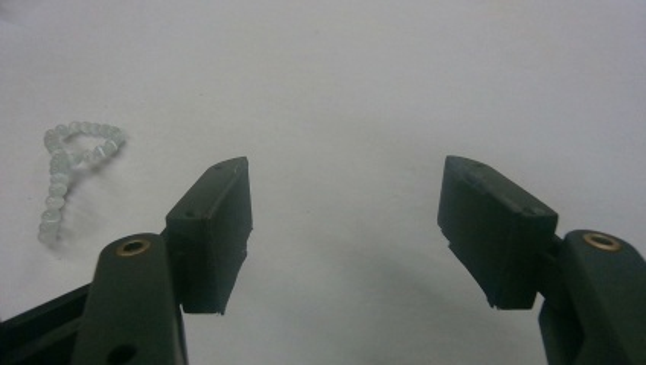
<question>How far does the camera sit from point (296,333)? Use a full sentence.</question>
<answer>Relative to the camera, point (296,333) sits at a depth of 12.0 centimeters.</answer>
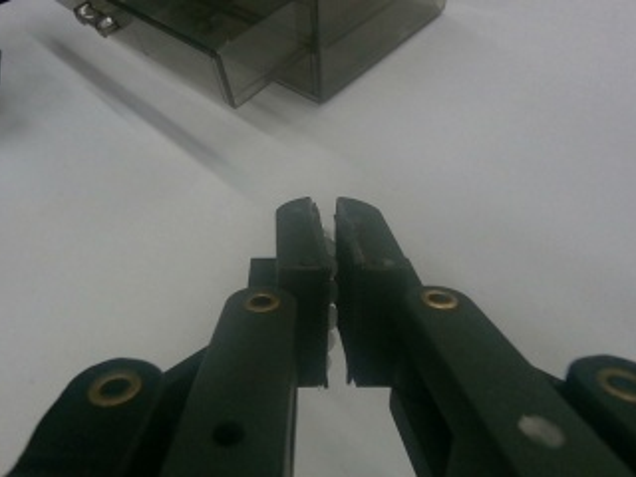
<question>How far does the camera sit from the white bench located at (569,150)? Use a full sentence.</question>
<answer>Relative to the camera, the white bench located at (569,150) sits at a depth of 23.3 centimeters.</answer>
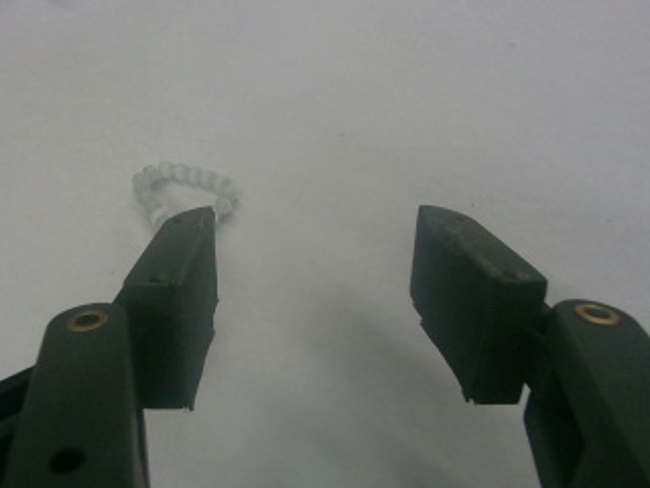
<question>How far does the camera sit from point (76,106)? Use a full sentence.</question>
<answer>Relative to the camera, point (76,106) sits at a depth of 18.5 centimeters.</answer>
